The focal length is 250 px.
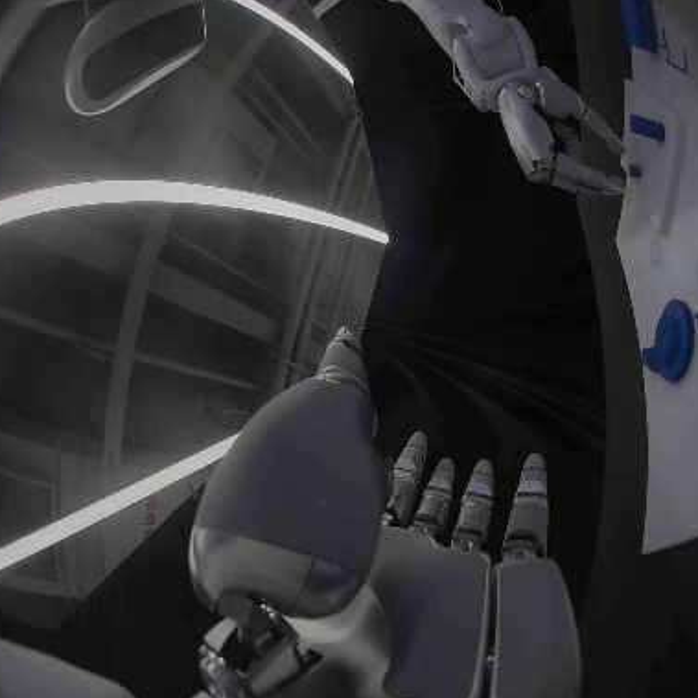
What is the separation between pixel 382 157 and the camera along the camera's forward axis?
1.509 meters

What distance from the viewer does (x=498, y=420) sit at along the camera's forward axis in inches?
36.65

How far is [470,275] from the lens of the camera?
1441mm

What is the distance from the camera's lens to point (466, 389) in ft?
3.626

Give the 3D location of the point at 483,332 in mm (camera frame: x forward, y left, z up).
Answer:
(1203, -701, 80)

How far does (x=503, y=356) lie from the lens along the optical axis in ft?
3.514

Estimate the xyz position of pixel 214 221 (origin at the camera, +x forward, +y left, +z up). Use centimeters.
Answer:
(212.4, 128.2, 99.3)

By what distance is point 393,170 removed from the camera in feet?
4.985

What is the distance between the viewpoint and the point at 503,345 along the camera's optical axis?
3.601 feet

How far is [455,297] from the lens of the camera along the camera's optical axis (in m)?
1.430

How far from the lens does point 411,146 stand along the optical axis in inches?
51.18
